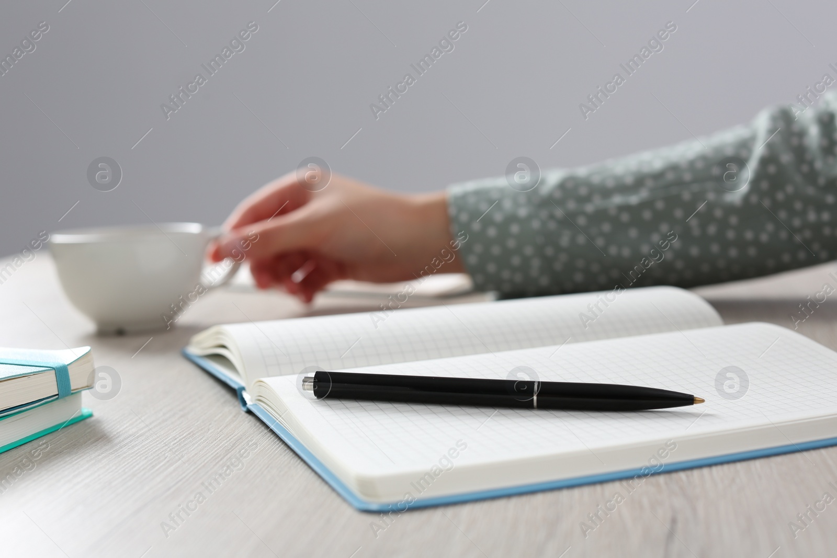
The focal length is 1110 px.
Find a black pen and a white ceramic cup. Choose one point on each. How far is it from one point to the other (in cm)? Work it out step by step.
Black pen: at (492, 390), depth: about 42.6 cm
White ceramic cup: at (136, 273), depth: about 58.8 cm
Gap across the image: about 18.4 cm
Depth gap = 58.8 - 42.6 = 16.2 cm
Total distance = sqrt(gap across the image^2 + depth gap^2) = sqrt(18.4^2 + 16.2^2) = 24.5 cm
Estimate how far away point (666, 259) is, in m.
0.633
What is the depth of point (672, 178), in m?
0.637
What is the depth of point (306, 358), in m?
0.480
